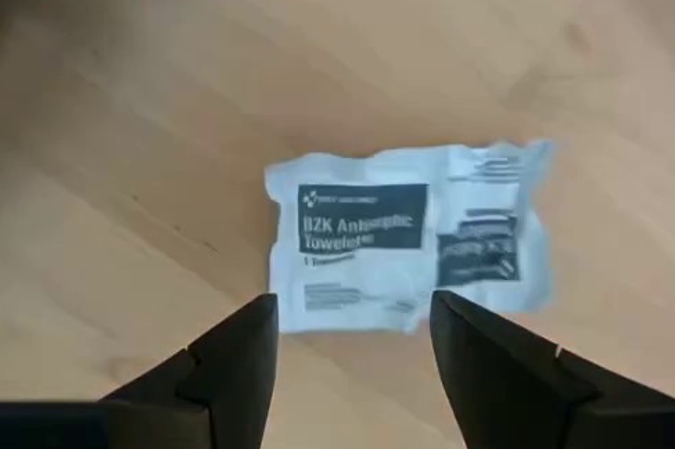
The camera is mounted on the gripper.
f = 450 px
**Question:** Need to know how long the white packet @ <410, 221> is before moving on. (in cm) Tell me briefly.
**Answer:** About 8.2 centimetres.

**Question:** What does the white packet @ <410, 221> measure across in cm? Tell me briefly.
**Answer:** Maybe 5.5 centimetres.

